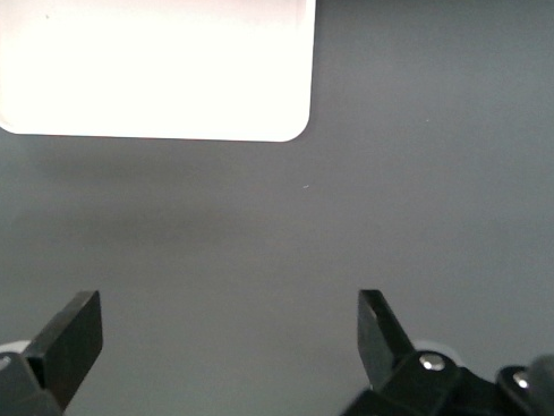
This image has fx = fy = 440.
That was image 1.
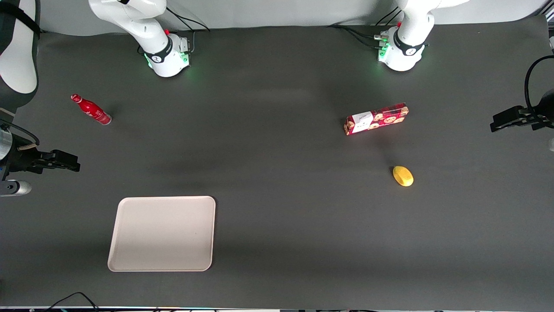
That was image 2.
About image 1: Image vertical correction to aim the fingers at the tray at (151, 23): Up.
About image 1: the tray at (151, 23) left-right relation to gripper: Left.
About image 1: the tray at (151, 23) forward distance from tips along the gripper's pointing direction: 14.4 inches.
